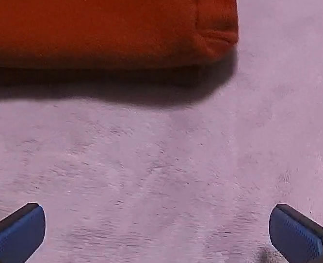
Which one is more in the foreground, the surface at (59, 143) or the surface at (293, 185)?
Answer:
The surface at (293, 185)
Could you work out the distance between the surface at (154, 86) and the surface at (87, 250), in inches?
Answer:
~4.3 inches
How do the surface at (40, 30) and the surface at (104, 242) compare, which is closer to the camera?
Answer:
The surface at (104, 242)
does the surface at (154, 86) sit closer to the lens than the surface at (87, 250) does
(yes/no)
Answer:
No
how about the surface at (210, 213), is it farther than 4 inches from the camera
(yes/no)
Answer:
Yes
